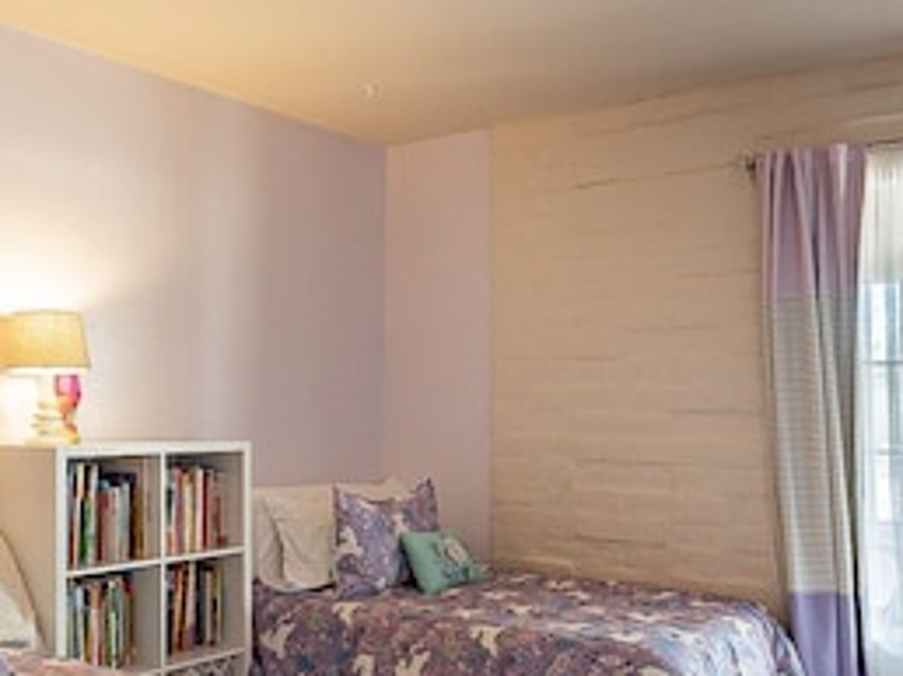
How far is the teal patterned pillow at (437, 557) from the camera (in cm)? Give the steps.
Edges: (406, 566), (484, 566)
True span ≈ 30.4 cm
Apparent span = 484 - 406 = 78 px
Focal length ≈ 990 px
Depth = focal length × true span / apparent span = 990 × 30.4 / 78 = 385.8 cm
